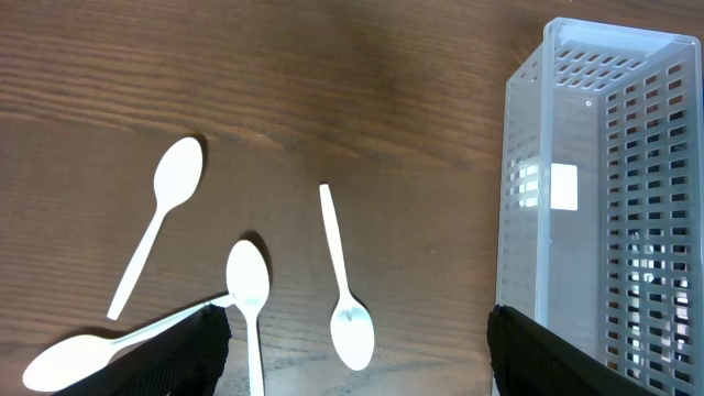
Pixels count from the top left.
If you stood in front of the camera, facing it, which way, right or left, would you turn your head to look straight at the container seen at column 600, row 229? -> left
In a 1x2 grid whose cells are indexed by increasing x, which cell contains the container seen at column 600, row 229, column 1 or column 0? -> column 1
